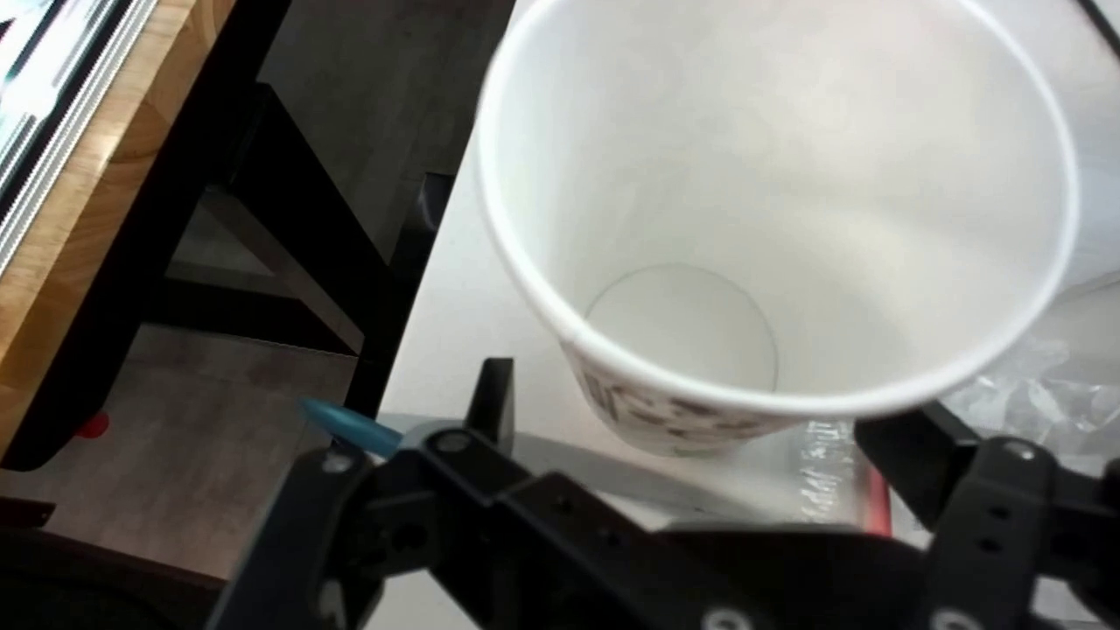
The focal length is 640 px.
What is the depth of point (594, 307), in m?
0.210
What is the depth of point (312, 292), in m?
0.715
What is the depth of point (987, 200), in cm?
10.8
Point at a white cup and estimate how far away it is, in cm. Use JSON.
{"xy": [780, 169], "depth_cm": 15.6}
